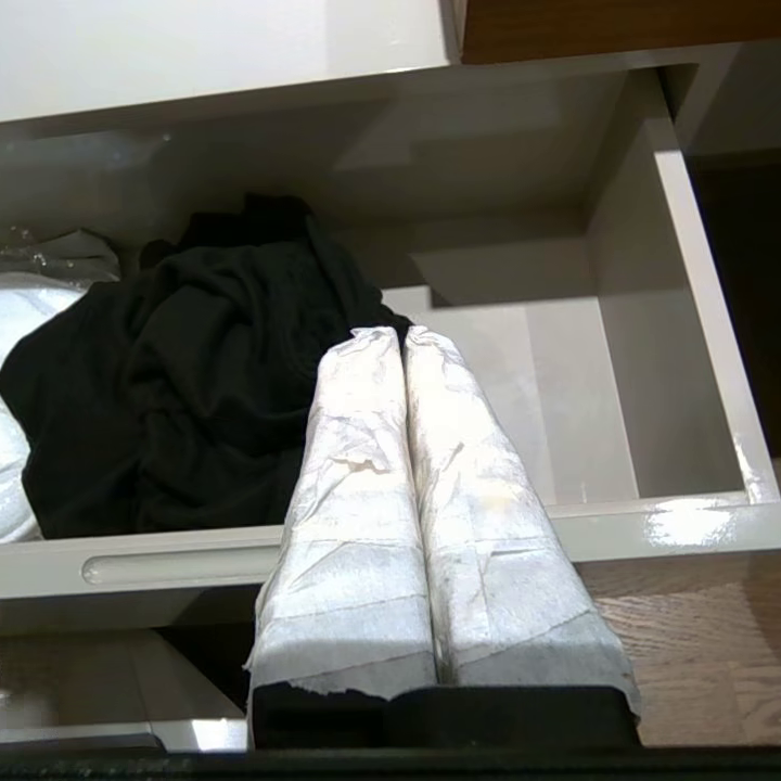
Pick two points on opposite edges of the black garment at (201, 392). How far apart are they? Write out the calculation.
Actual size ≈ 25.6 cm
Edges: (36, 517), (360, 274)
Size in pixels = sqrt((360 - 36)^2 + (517 - 274)^2) = 405 px
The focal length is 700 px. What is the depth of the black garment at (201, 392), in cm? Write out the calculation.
Distance = focal length * actual size / size in pixels = 700 * 25.6 / 405 = 44.2 cm
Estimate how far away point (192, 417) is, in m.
0.40
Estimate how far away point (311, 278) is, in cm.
45.8
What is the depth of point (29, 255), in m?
0.55
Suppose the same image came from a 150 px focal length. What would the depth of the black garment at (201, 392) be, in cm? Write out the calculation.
Distance = focal length * actual size / size in pixels = 150 * 25.6 / 405 = 9.5 cm
